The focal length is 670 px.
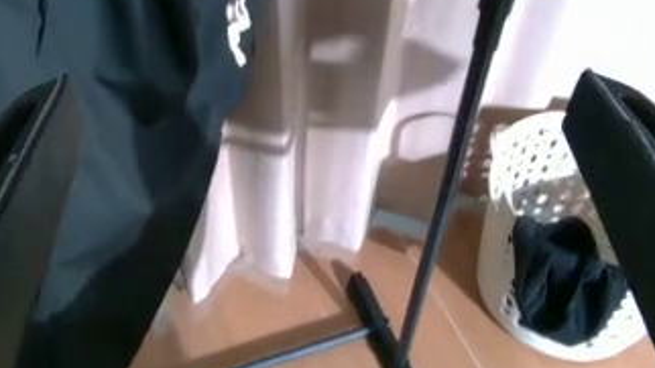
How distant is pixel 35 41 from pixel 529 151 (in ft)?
3.725

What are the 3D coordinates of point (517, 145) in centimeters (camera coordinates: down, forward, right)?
(-7.7, 129.9, 36.1)

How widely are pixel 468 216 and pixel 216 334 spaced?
0.624 metres

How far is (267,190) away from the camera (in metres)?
1.162

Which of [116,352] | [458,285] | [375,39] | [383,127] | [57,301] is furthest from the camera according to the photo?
[458,285]

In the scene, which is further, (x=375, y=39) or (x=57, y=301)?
(x=375, y=39)

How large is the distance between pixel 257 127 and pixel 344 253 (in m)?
0.467

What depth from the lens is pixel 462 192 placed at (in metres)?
1.541

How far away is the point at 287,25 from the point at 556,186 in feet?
2.520

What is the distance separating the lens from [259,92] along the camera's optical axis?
98.9 centimetres

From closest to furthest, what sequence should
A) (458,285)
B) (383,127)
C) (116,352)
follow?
(116,352) → (383,127) → (458,285)

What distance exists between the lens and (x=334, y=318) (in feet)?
4.385

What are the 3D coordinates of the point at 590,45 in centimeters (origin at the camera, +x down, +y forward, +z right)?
(-26.9, 129.3, 50.4)

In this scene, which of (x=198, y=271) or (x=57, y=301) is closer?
(x=57, y=301)

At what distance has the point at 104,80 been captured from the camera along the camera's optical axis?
43.2cm

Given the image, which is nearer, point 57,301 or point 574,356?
point 57,301

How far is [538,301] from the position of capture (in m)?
1.069

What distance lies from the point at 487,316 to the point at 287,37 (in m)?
0.737

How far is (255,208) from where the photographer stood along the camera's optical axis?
121.0 cm

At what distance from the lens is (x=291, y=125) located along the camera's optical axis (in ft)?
3.534

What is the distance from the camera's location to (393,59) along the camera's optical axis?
1085mm

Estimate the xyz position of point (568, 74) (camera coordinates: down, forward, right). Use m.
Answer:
(-0.218, 1.320, 0.469)

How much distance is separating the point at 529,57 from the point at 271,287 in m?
0.673
